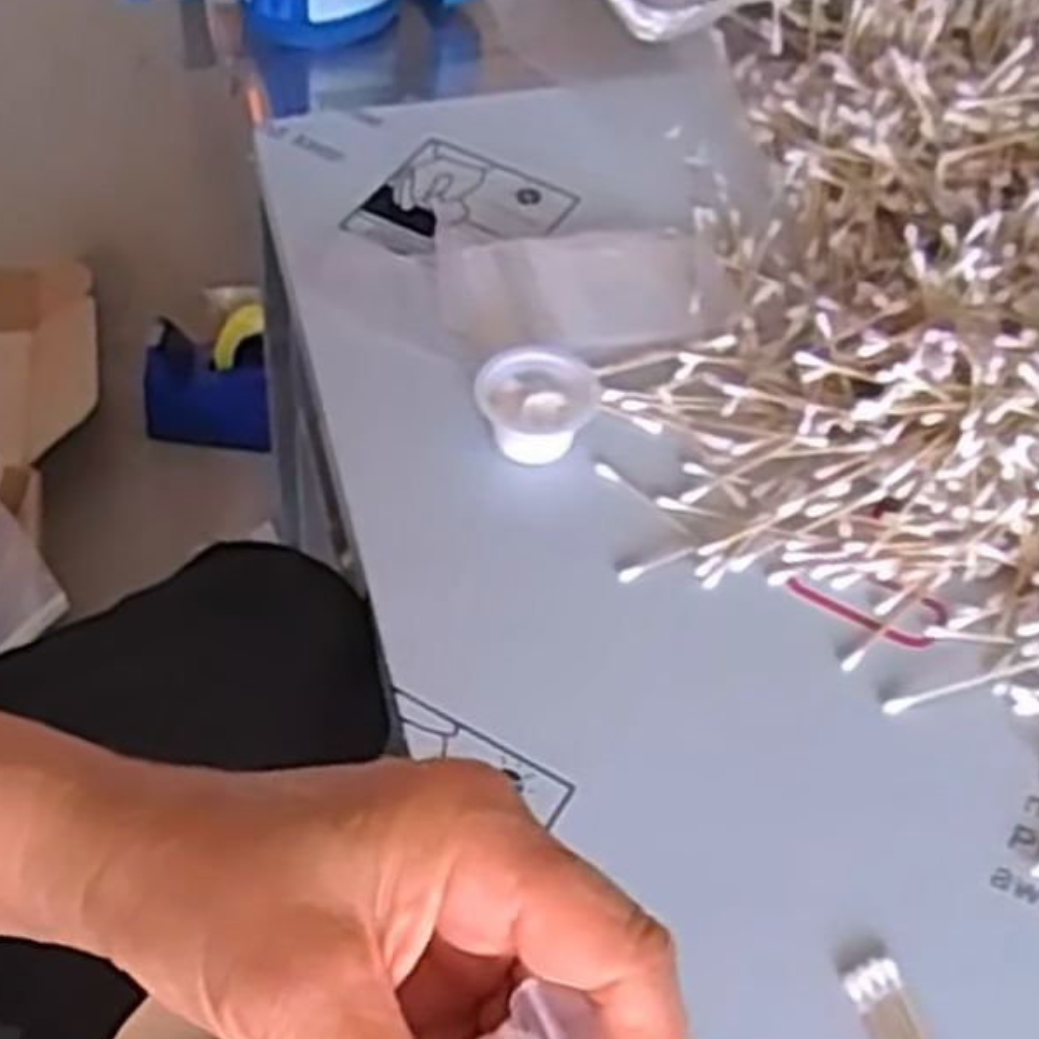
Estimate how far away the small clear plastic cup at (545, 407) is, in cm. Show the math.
Opposite edges: (474, 402), (601, 402)
Physical size ≈ 5.8 cm
Size in pixels = 601 - 474 = 127 px
Focal length ≈ 1400 px
Distance from the camera = focal length * physical size / size in pixels = 1400 * 5.8 / 127 = 63.9 cm
